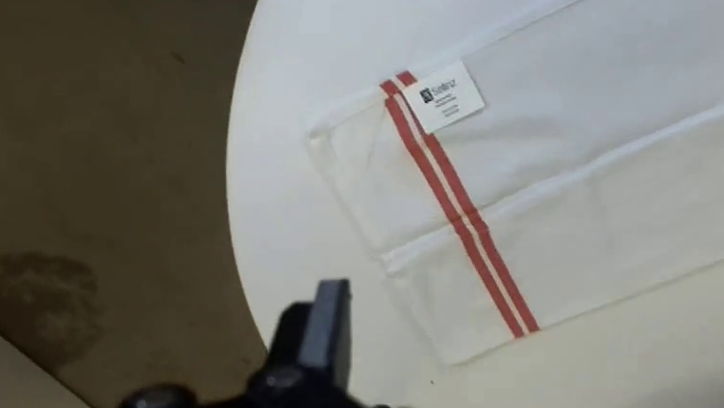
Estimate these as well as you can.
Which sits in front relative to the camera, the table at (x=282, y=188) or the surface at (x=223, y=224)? The table at (x=282, y=188) sits closer.
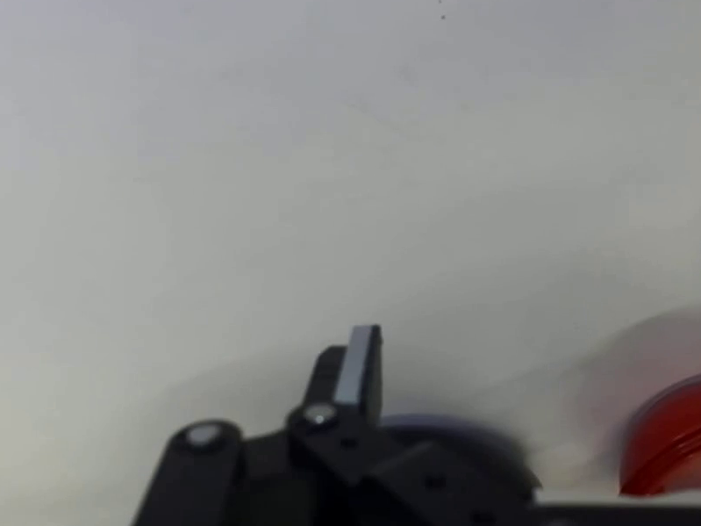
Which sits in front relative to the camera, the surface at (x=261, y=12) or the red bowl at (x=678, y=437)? The surface at (x=261, y=12) sits closer.
